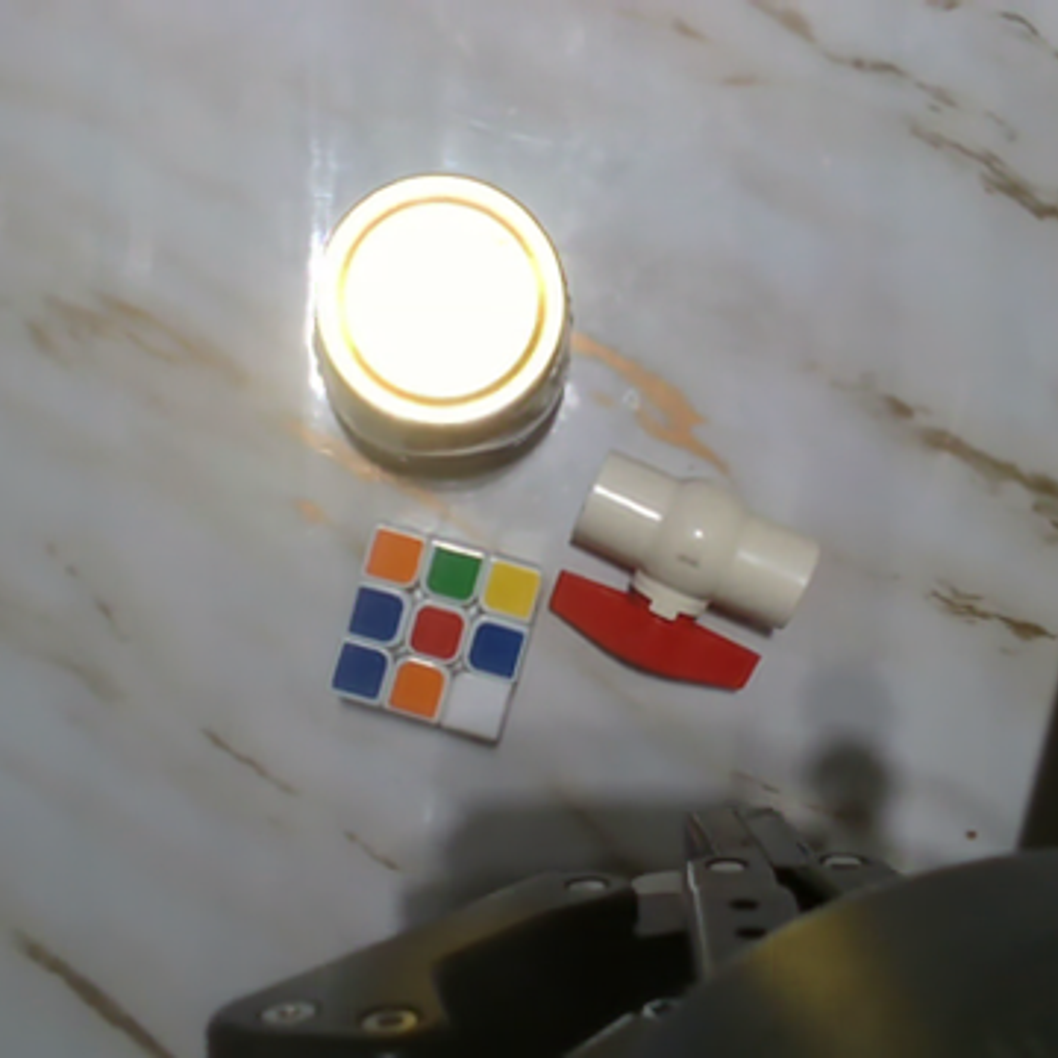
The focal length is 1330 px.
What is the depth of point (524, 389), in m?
0.377
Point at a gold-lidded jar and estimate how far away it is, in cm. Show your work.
Pixel: (442, 289)
Opposite edges: (442, 177), (442, 459)
Span in the image = 459 - 177 = 282 px
Real span ~ 8.5 cm
Depth = focal length * real span / span in the image = 1330 * 8.5 / 282 = 40.1 cm
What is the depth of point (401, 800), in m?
0.457
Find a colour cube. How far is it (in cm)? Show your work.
Pixel: (427, 665)
Opposite edges: (412, 717), (463, 545)
Span in the image = sqrt((463 - 412)**2 + (717 - 545)**2) = 179 px
Real span ~ 5.5 cm
Depth = focal length * real span / span in the image = 1330 * 5.5 / 179 = 40.9 cm
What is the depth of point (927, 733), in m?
0.464
